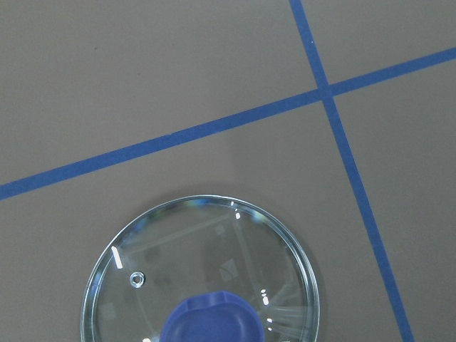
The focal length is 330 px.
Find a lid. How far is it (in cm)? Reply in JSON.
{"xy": [206, 267], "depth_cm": 25.2}
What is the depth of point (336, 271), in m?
0.269
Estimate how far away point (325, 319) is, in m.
0.266
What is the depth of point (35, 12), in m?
0.240
